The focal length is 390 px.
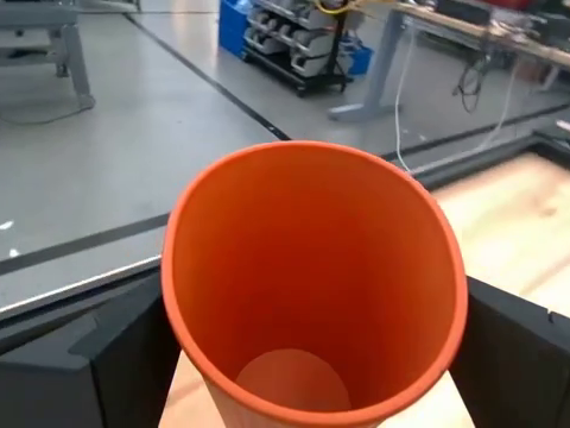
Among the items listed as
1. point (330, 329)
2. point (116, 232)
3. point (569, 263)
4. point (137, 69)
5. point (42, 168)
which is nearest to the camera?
point (330, 329)

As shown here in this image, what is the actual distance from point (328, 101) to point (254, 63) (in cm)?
83.5

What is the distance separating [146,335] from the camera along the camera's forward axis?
0.076 m

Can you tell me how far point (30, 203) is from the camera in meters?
1.520

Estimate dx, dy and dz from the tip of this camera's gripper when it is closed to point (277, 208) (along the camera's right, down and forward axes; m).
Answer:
(-0.010, -0.022, 0.024)

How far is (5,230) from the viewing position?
138.4cm

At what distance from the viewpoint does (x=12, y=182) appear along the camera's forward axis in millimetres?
1604

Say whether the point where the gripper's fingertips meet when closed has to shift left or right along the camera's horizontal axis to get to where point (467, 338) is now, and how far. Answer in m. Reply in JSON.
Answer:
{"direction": "right", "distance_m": 0.033}

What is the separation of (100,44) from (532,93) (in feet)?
11.922

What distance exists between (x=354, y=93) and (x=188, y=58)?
138.9 centimetres

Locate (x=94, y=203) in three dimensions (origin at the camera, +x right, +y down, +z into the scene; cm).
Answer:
(-79.1, -4.2, 156.9)

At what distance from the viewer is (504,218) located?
39.4 centimetres

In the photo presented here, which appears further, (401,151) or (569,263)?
(401,151)

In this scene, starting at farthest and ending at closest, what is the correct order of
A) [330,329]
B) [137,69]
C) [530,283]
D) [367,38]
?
[367,38] > [137,69] > [530,283] > [330,329]

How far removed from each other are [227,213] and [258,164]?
0.060 ft

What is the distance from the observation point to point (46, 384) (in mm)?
48

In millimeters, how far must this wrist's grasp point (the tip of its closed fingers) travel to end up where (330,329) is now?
62

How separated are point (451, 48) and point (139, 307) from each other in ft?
15.156

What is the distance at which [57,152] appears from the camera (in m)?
1.831

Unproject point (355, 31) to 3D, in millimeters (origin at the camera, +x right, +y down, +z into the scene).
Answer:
(545, -1413, 2996)

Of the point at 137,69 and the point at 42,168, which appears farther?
the point at 137,69

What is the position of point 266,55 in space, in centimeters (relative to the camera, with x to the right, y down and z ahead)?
(-15.0, -126.2, 306.4)

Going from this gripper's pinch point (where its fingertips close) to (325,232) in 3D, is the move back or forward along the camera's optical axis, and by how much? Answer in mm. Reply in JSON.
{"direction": "forward", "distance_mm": 29}

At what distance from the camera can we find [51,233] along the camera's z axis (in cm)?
140.7

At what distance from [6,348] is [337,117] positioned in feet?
8.515

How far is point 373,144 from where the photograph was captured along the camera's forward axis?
239.2 centimetres

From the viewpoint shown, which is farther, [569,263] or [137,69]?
[137,69]
